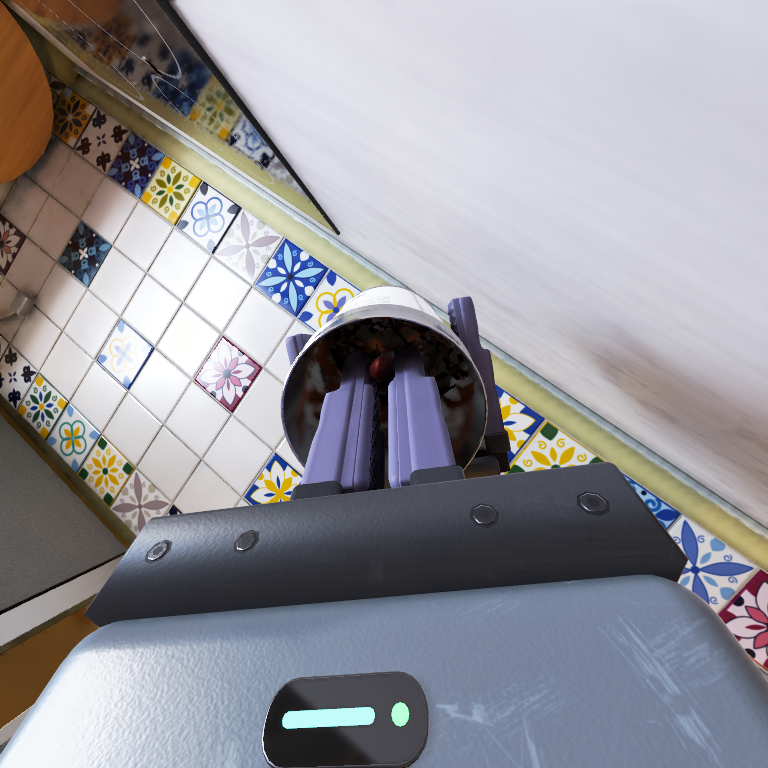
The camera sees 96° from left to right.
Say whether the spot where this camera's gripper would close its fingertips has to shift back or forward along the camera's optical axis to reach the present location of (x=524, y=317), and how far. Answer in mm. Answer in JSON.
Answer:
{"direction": "forward", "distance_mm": 153}

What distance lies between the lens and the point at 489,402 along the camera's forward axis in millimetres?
179

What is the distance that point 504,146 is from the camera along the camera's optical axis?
0.441 ft

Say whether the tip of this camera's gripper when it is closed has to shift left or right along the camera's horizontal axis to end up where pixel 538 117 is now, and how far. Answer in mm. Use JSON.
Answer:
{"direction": "right", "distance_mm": 50}

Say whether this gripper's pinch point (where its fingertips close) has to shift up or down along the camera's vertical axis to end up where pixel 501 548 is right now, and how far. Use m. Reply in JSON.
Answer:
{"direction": "down", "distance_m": 0.029}

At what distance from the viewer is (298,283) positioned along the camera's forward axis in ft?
1.93

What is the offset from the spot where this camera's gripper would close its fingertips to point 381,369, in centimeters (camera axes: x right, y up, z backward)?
(-0.2, 0.2, 2.9)

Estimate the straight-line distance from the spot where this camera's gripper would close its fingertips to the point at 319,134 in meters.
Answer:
0.20

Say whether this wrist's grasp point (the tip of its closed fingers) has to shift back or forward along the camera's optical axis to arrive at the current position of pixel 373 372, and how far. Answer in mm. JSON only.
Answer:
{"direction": "back", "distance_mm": 27}

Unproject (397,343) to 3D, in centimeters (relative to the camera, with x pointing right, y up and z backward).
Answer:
(1.0, 2.9, -24.4)

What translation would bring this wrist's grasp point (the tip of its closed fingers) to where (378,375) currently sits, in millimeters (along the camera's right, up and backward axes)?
(-3, 0, 27)

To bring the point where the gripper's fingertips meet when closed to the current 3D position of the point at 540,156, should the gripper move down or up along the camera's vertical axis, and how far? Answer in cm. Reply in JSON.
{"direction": "up", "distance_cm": 8.1}

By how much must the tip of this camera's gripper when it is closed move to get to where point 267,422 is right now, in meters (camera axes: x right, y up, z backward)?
(-0.204, -0.070, -0.439)

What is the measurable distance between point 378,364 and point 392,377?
2.5cm

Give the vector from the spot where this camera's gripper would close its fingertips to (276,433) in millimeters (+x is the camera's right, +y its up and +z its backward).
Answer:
(-187, -89, -435)

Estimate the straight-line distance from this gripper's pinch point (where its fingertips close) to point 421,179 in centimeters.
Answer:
12.9

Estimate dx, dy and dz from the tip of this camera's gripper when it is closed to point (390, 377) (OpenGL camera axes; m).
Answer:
(0.001, -0.001, 0.012)

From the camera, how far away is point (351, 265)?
575mm
